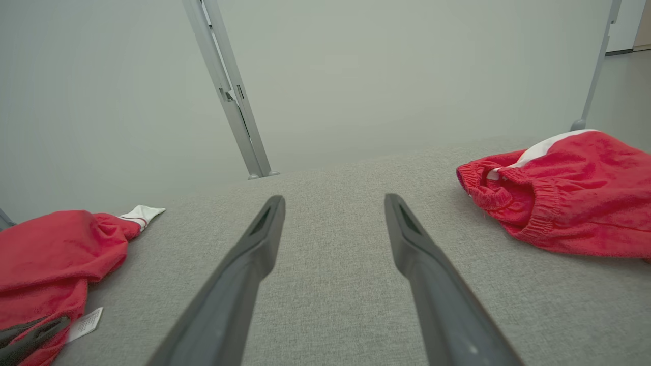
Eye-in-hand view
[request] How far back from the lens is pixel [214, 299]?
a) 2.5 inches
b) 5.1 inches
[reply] a
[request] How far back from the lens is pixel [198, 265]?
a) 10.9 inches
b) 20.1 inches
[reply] a
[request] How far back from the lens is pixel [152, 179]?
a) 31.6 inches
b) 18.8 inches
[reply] a
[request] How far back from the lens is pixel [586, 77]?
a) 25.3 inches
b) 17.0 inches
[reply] a
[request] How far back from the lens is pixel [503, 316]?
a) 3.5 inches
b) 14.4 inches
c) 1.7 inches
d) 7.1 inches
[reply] d
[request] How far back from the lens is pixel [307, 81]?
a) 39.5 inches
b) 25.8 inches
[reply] b
